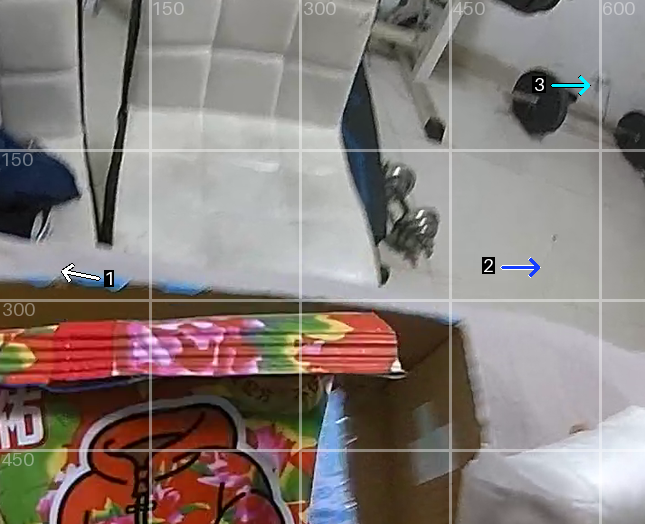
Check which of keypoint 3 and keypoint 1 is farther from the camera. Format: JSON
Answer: {"estimate": "keypoint 3"}
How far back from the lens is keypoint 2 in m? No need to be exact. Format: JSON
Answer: {"estimate_m": 1.74}
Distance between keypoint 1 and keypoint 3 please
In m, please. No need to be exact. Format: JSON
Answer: {"estimate_m": 2.72}
